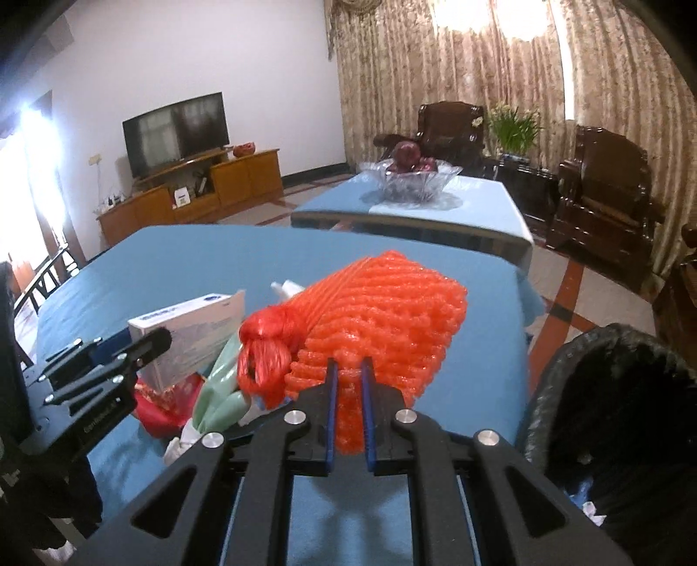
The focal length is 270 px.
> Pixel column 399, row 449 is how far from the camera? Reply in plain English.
6.5 cm or so.
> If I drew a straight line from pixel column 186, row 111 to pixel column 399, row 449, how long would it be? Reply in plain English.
Around 316.4 cm.
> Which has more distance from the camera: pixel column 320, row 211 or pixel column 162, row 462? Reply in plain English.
The farther one is pixel column 320, row 211.
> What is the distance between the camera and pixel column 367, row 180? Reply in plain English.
90.4 cm, roughly.
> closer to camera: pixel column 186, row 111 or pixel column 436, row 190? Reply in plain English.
Pixel column 436, row 190, I think.
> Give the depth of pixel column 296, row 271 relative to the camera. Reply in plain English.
Maybe 39.7 cm.
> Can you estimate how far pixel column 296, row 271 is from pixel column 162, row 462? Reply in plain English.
It comes to 31.3 cm.
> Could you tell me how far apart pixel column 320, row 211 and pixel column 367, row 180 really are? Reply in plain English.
I'd say 37.1 cm.
